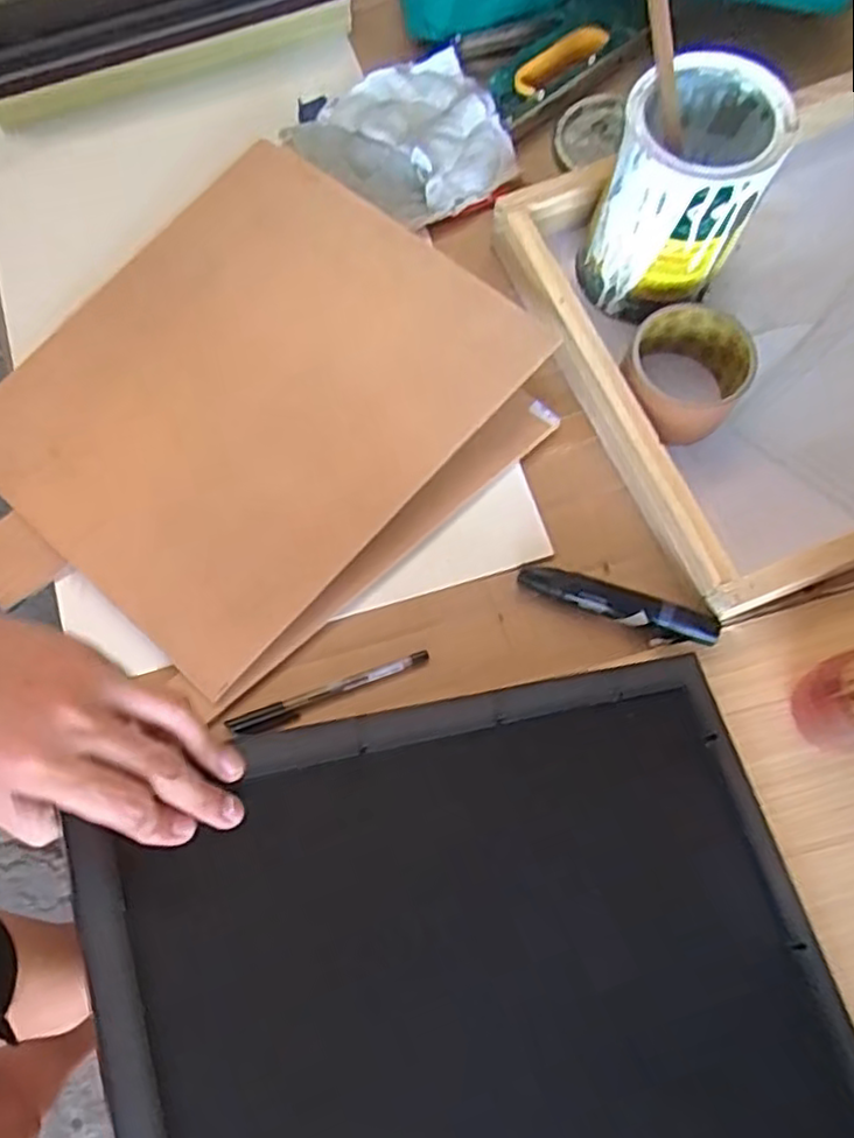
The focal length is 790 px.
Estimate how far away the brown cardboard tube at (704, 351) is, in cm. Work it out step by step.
Edges: (690, 303), (689, 444)
Actual size ≈ 10.0 cm
Size in the image = √((690 − 689)² + (444 − 303)²) = 141 px
Distance = focal length × actual size ÷ size in the image = 790 × 10.0 ÷ 141 = 56.0 cm
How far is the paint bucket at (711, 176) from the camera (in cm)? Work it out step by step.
Edges: (745, 57), (603, 313)
Actual size ≈ 20.8 cm
Size in the image = √((745 − 603)² + (313 − 57)²) = 293 px
Distance = focal length × actual size ÷ size in the image = 790 × 20.8 ÷ 293 = 56.1 cm
